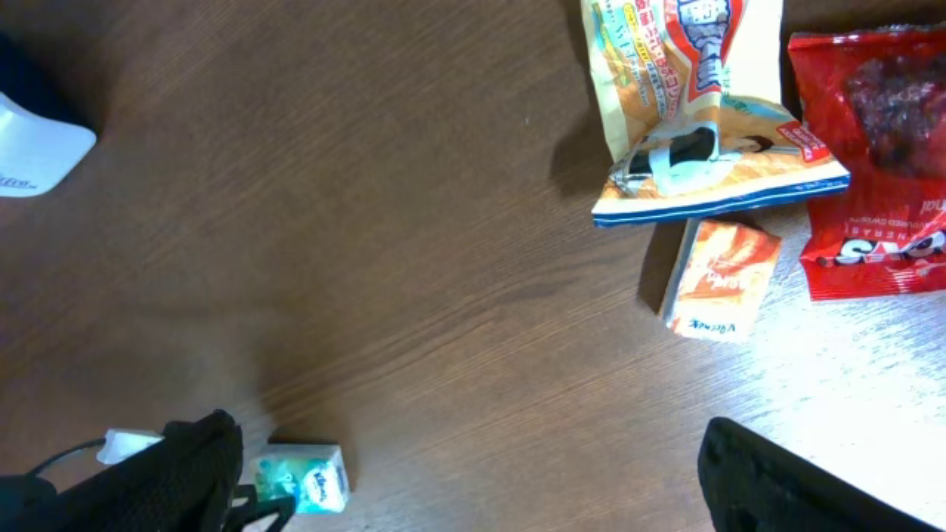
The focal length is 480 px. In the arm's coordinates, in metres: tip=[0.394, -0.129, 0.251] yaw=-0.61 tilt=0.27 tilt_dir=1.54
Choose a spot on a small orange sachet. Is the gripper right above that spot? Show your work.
Small orange sachet: at (727, 257)
Spot straight below the gripper: (525, 243)
Error right in the picture ≈ 0.128 m
Error up in the picture ≈ -0.001 m
Picture right, in the arm's axes = (cos(yaw), sin(yaw)) = (cos(-0.61), sin(-0.61)) = (0.820, -0.573)
Picture up, in the arm's axes = (-sin(yaw), cos(yaw)) = (0.573, 0.820)
Move = error right × picture right + error up × picture up = 0.128 × (0.820, -0.573) + (-0.001) × (0.573, 0.820) = (0.104, -0.074) m
Goal = tip + move = (0.394, -0.129) + (0.104, -0.074) = (0.498, -0.203) m
Length of the move = √(0.104² + (-0.074)²) = 0.128 m
Lined up (within 0.02 m)? 0.128 ≥ 0.02, so no
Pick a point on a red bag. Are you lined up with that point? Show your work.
Red bag: at (872, 73)
Spot straight below the gripper: (525, 243)
Error right in the picture ≈ 0.189 m
Error up in the picture ≈ 0.107 m
Picture right, in the arm's axes = (cos(yaw), sin(yaw)) = (cos(-0.61), sin(-0.61)) = (0.820, -0.573)
Picture up, in the arm's axes = (-sin(yaw), cos(yaw)) = (0.573, 0.820)
Move = error right × picture right + error up × picture up = 0.189 × (0.820, -0.573) + 0.107 × (0.573, 0.820) = (0.216, -0.021) m
Goal = tip + move = (0.394, -0.129) + (0.216, -0.021) = (0.610, -0.150) m
Length of the move = √(0.216² + (-0.021)²) = 0.217 m
Lined up (within 0.02 m)? 0.217 ≥ 0.02, so no
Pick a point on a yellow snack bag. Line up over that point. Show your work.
Yellow snack bag: at (714, 152)
Spot straight below the gripper: (525, 243)
Error right in the picture ≈ 0.101 m
Error up in the picture ≈ 0.062 m
Picture right, in the arm's axes = (cos(yaw), sin(yaw)) = (cos(-0.61), sin(-0.61)) = (0.820, -0.573)
Picture up, in the arm's axes = (-sin(yaw), cos(yaw)) = (0.573, 0.820)
Move = error right × picture right + error up × picture up = 0.101 × (0.820, -0.573) + 0.062 × (0.573, 0.820) = (0.118, -0.007) m
Goal = tip + move = (0.394, -0.129) + (0.118, -0.007) = (0.512, -0.136) m
Length of the move = √(0.118² + (-0.007)²) = 0.118 m
Lined up to begin with (within 0.02 m)? 0.118 ≥ 0.02, so no
